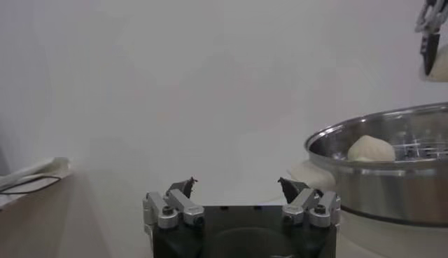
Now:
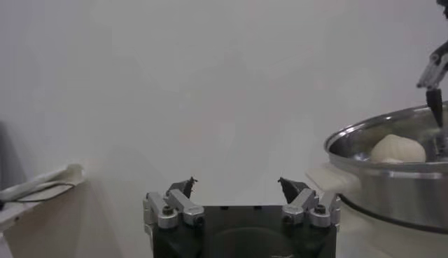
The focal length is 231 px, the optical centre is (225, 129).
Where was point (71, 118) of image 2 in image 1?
[58, 111]
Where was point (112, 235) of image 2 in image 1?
[98, 228]
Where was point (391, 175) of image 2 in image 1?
[362, 173]
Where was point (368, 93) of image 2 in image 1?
[349, 96]
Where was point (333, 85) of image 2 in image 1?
[317, 87]
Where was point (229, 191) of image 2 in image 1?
[216, 186]
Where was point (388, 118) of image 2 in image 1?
[363, 120]
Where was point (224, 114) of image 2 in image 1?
[212, 111]
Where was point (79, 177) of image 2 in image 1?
[65, 170]
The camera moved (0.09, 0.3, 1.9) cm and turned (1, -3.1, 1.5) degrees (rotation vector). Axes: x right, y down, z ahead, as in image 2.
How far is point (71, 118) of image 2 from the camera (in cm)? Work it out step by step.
Match in image 1: (58, 111)
Lens distortion: small
With the camera's turn undone = (58, 111) rotated by (-1, 3.1, -1.5) degrees = (76, 120)
Disparity in x = 76 − 71 = 5 px, too small to triangulate
Estimated depth ≈ 63.2 cm
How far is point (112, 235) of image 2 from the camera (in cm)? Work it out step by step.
Match in image 1: (98, 228)
Lens distortion: small
With the camera's turn undone = (98, 228) rotated by (-1, 3.1, -1.5) degrees = (116, 233)
Disparity in x = 116 − 112 = 4 px, too small to triangulate
Estimated depth ≈ 68.7 cm
